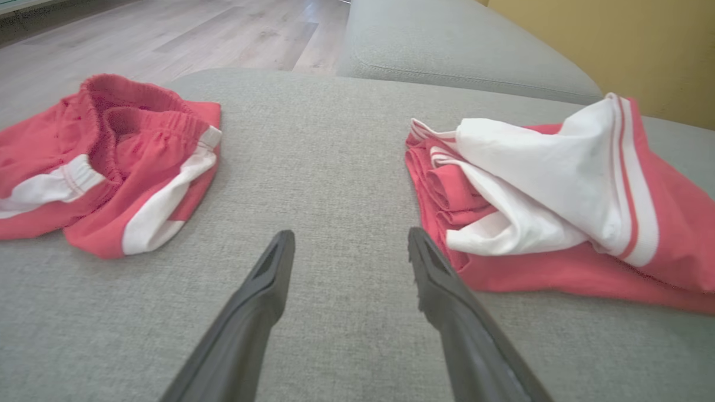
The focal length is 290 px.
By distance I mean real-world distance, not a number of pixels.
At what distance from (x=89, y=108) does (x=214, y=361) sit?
8.35 inches

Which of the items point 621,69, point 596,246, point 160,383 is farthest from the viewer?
point 621,69

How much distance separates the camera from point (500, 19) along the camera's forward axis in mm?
911

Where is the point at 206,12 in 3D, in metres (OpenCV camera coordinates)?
(-1.098, -1.379, 2.071)

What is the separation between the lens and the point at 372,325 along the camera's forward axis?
0.143 metres

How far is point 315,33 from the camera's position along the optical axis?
75.55 inches

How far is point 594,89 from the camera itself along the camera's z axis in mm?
595

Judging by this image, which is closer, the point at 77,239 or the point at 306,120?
the point at 77,239

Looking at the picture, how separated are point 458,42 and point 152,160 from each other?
0.643m

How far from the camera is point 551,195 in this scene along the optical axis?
0.159 metres

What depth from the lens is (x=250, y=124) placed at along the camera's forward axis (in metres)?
0.264

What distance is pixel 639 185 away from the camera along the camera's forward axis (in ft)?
0.530

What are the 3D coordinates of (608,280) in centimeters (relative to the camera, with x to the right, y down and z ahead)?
(13.9, 4.4, 15.6)

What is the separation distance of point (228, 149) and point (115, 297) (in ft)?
0.430

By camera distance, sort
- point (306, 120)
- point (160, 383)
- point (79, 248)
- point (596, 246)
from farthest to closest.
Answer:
point (306, 120), point (596, 246), point (79, 248), point (160, 383)

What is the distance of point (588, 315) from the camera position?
0.509 ft

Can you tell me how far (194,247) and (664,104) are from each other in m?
0.801

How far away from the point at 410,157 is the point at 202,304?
0.570 feet

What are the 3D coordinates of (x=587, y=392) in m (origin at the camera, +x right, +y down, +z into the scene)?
(0.110, 0.091, 0.130)

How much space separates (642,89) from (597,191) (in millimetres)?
635

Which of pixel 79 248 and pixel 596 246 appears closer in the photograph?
pixel 79 248

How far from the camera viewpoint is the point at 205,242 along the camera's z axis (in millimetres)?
167

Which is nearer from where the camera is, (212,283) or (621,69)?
(212,283)
